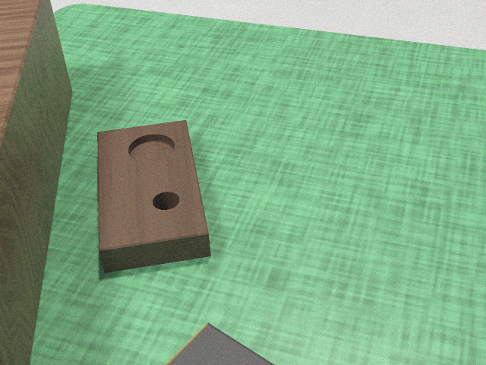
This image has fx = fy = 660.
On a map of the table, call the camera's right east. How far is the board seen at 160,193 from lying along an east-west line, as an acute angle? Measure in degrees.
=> about 80 deg
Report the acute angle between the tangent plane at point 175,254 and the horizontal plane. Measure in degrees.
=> about 90 deg
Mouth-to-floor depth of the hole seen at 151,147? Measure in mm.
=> about 3 millimetres
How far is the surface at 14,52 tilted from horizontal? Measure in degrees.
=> about 0 deg
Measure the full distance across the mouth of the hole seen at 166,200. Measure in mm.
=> about 10 millimetres
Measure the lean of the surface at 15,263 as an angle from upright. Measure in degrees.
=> about 0 deg
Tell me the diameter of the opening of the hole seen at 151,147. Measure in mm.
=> about 18 millimetres
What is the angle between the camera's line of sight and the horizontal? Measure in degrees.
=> about 40 deg
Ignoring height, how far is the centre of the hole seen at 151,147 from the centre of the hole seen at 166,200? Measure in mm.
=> about 33 millimetres
